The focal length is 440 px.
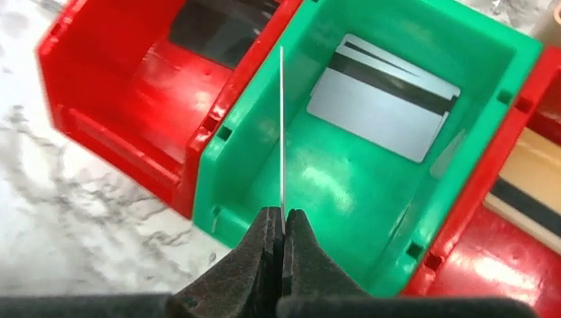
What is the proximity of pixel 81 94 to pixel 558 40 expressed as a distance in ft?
0.933

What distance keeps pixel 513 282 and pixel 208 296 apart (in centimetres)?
25.3

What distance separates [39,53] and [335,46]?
0.602 feet

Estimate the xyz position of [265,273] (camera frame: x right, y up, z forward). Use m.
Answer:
(-0.003, -0.024, 0.093)

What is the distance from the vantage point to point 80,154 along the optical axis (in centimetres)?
33.0

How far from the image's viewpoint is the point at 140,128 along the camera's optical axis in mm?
324

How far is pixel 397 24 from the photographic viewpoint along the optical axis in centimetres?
26.5

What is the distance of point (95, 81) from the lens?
0.302 m

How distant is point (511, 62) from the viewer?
217 millimetres

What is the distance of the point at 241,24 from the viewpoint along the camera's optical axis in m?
0.324

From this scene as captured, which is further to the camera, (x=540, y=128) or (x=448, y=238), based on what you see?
(x=540, y=128)

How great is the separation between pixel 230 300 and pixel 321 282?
0.018 meters

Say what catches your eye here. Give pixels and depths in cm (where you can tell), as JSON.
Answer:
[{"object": "black card", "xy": [224, 18], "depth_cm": 32.7}, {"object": "silver-grey card", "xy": [381, 100], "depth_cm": 29.7}, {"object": "thin credit card", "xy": [282, 120]}, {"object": "green bin", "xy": [260, 135], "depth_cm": 26.6}]

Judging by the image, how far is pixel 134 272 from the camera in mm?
308

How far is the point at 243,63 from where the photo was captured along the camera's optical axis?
0.239 m

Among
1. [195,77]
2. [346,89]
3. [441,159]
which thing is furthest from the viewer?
[195,77]

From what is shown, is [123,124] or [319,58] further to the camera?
[123,124]

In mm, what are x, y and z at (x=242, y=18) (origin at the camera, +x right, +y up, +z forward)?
(-27, 103, 325)
